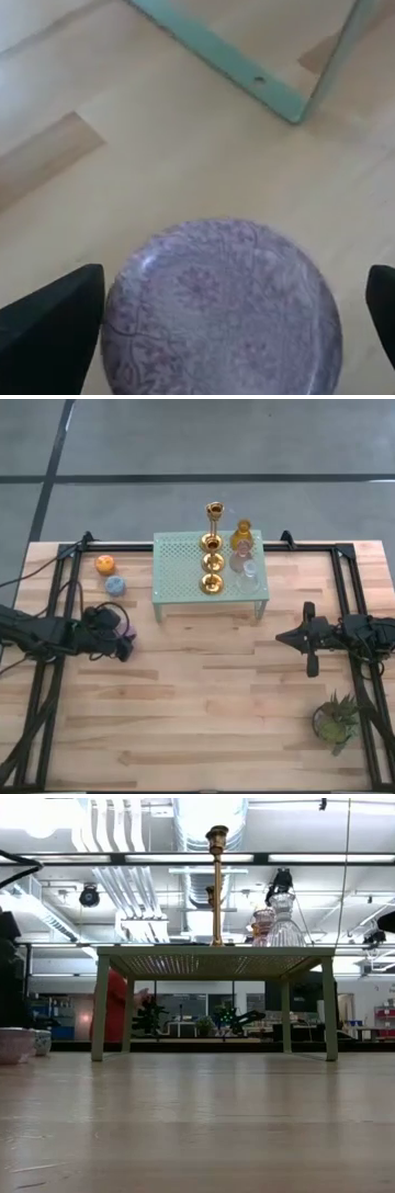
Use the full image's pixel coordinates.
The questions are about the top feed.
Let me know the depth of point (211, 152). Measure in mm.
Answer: That's 186 millimeters.
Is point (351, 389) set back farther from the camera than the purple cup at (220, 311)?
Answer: yep
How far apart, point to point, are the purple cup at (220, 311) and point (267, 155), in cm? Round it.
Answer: They're about 11 centimeters apart.
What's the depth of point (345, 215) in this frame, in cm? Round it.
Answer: Roughly 18 centimeters from the viewpoint.
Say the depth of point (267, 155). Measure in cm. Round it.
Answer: Maybe 19 centimeters.
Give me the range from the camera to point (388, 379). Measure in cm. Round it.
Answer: 15 centimeters.
